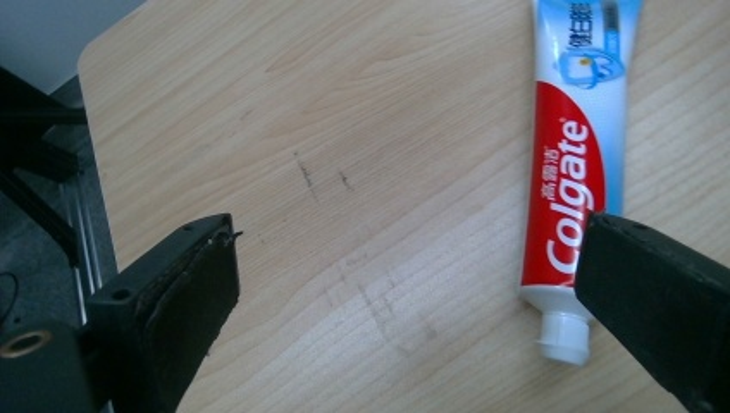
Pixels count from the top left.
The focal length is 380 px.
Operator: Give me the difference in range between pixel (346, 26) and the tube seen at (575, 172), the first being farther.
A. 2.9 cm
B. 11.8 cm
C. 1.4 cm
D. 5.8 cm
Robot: B
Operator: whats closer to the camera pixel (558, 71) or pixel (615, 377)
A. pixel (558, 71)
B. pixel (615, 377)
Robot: B
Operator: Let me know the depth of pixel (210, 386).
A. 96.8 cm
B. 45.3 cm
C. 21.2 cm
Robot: C
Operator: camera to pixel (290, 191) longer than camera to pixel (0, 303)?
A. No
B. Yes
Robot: A
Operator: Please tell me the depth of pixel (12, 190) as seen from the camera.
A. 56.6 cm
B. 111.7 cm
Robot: B
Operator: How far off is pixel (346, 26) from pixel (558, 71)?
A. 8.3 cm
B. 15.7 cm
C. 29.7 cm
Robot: B
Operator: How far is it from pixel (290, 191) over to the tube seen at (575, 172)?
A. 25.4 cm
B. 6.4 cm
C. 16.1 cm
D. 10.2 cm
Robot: C
